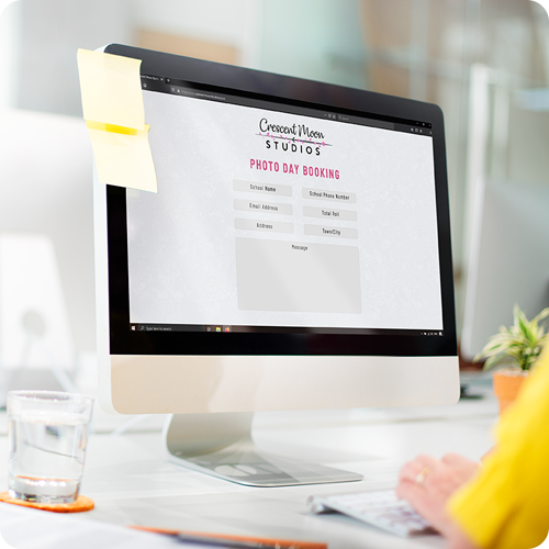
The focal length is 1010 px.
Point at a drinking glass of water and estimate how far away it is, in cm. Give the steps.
Pixel: (46, 445)
Endpoints: (42, 502), (51, 391)
Apparent size = √((51 - 42)² + (502 - 391)²) = 111 px
Real size ≈ 10.5 cm
Depth = focal length × real size / apparent size = 1010 × 10.5 / 111 = 95.5 cm
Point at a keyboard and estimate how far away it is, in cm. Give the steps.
Pixel: (374, 511)
Endpoints: (310, 496), (435, 530)
Apparent size = √((435 - 310)² + (530 - 496)²) = 130 px
Real size ≈ 11.6 cm
Depth = focal length × real size / apparent size = 1010 × 11.6 / 130 = 90.1 cm
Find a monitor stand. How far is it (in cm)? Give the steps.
Pixel: (238, 452)
Endpoints: (164, 430), (361, 479)
Apparent size = √((361 - 164)² + (479 - 430)²) = 203 px
Real size ≈ 24.1 cm
Depth = focal length × real size / apparent size = 1010 × 24.1 / 203 = 119.9 cm
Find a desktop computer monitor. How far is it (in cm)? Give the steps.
Pixel: (272, 258)
Endpoints: (220, 475), (318, 83)
Apparent size = √((318 - 220)² + (475 - 83)²) = 404 px
Real size ≈ 45.7 cm
Depth = focal length × real size / apparent size = 1010 × 45.7 / 404 = 114.2 cm
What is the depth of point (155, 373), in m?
1.049
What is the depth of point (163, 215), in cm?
108.1
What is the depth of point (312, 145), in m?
1.186
